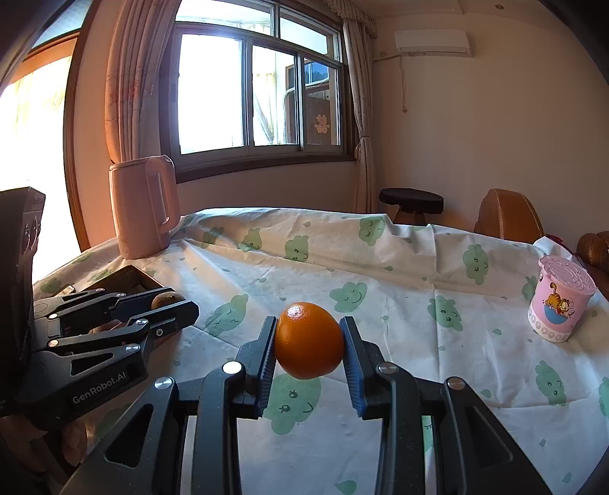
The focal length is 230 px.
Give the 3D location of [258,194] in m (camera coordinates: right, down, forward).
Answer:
(-0.324, -0.456, 1.492)

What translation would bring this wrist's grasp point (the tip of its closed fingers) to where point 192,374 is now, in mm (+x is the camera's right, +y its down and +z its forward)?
(-107, 67, 50)

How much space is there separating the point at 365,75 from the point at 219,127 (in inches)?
62.41

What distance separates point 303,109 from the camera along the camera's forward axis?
160.8 centimetres

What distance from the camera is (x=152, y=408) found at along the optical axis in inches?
2.09

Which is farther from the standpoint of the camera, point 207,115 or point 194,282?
point 207,115

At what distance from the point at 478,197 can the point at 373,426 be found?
239.6 centimetres

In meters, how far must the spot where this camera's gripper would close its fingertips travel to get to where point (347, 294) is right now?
0.173

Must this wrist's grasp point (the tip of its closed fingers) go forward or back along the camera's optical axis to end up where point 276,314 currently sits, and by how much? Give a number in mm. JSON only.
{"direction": "forward", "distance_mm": 127}

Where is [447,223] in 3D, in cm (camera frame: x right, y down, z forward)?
(143.5, -40.0, 207.0)

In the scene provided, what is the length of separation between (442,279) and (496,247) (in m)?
0.118

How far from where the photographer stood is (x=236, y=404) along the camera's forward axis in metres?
0.065

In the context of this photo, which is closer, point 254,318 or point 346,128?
point 254,318

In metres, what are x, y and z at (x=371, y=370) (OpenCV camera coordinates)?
(0.024, 0.040, 0.077)

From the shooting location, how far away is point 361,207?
2.325m

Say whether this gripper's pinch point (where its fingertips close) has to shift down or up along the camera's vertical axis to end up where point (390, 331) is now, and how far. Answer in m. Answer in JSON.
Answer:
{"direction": "down", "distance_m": 0.035}

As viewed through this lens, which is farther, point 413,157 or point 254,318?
point 413,157

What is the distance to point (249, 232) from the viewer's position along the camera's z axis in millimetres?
424

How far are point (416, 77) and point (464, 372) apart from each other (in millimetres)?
2668

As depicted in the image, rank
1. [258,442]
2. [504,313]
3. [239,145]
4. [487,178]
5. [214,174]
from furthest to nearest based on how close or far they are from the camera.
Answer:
[487,178] → [239,145] → [214,174] → [504,313] → [258,442]

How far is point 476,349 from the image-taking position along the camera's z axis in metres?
0.185

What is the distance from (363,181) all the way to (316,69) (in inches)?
48.58

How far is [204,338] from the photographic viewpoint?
0.223 metres

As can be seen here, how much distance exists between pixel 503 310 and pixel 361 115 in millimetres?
2244

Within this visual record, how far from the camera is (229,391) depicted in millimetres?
67

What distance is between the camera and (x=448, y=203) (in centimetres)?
199.2

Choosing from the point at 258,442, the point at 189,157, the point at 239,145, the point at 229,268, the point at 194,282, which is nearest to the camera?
the point at 258,442
